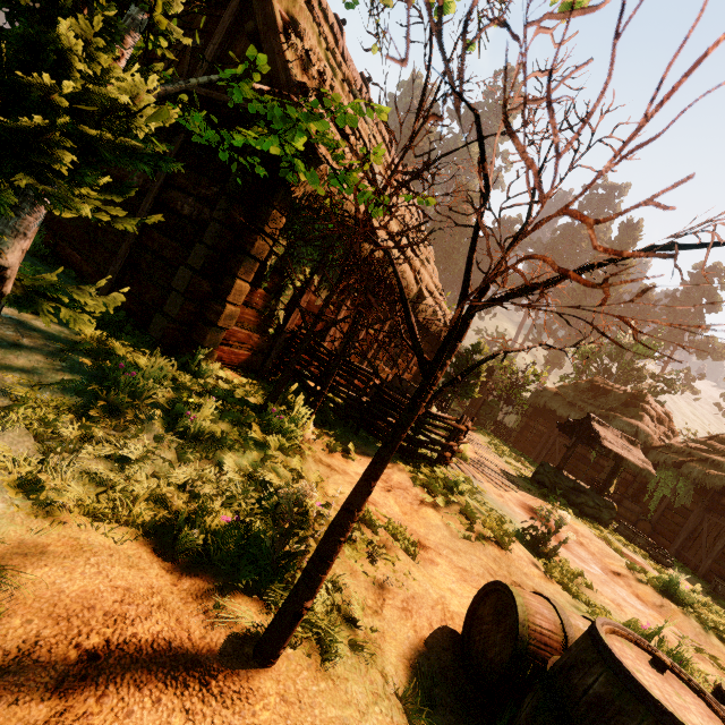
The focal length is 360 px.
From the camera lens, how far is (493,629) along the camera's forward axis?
7.91 ft

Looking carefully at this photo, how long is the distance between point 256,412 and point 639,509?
16929 mm

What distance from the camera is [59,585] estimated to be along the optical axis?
5.56 feet

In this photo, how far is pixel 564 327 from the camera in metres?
64.1

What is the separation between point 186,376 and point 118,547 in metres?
2.88

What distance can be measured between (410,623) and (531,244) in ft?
257

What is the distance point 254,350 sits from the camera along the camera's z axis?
21.5ft

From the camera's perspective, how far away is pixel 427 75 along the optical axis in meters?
4.12

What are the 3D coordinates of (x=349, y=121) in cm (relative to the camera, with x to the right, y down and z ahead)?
(-8, -149, 224)

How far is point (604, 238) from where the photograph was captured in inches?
2534

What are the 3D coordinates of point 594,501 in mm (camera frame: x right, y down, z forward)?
(7005, 4196, 10961)

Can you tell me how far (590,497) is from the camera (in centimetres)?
1103

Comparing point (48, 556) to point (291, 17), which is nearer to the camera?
point (48, 556)

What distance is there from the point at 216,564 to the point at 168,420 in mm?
1702

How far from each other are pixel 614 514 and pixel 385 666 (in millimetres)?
12205

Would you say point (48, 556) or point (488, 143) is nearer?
point (48, 556)

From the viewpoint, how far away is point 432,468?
6129 millimetres

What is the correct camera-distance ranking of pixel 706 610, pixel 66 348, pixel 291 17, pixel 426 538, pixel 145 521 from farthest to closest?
pixel 706 610, pixel 291 17, pixel 426 538, pixel 66 348, pixel 145 521

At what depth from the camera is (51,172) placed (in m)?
2.07

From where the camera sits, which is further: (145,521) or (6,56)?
(145,521)

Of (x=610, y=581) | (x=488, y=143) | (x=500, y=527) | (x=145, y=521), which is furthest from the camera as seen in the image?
(x=488, y=143)

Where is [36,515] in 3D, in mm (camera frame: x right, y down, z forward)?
(-1892, 892, 2105)

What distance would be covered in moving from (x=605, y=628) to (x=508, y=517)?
5.74m
